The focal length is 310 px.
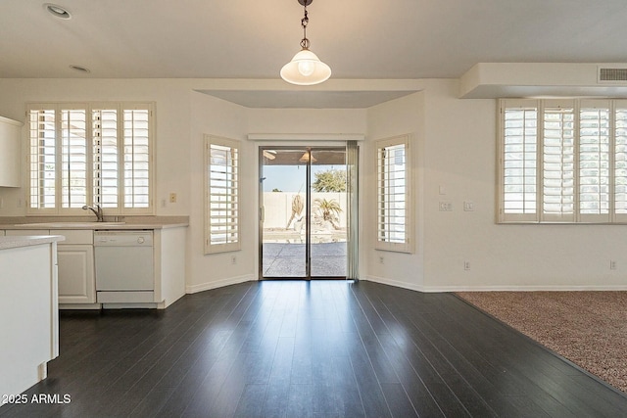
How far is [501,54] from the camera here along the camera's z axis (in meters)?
3.54

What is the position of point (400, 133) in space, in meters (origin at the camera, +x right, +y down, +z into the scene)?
(1.23, -1.07, 4.43)

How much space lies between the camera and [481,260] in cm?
420

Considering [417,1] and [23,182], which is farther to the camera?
[23,182]

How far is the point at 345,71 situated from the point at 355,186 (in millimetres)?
1609

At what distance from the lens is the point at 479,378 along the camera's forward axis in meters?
2.05

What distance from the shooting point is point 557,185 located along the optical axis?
4137mm

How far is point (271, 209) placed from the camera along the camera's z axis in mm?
4883

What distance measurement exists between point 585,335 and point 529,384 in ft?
4.04

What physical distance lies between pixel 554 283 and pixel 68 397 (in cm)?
522

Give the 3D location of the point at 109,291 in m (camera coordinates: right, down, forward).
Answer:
(-2.23, 0.90, 3.42)

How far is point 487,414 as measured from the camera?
1.69 metres

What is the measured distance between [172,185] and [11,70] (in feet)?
7.80

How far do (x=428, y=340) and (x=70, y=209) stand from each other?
14.8 feet

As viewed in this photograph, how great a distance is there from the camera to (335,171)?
4941 millimetres

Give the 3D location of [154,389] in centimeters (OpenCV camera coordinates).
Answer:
(-98, 111, 192)

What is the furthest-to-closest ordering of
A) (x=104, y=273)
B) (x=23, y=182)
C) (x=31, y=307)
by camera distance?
(x=23, y=182) → (x=104, y=273) → (x=31, y=307)

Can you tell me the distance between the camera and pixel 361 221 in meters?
4.79

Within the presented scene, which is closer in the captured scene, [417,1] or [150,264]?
[417,1]

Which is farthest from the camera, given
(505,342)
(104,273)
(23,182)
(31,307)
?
(23,182)

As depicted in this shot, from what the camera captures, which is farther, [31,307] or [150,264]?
[150,264]

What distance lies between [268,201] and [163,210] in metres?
1.50

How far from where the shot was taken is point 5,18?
2.82 m
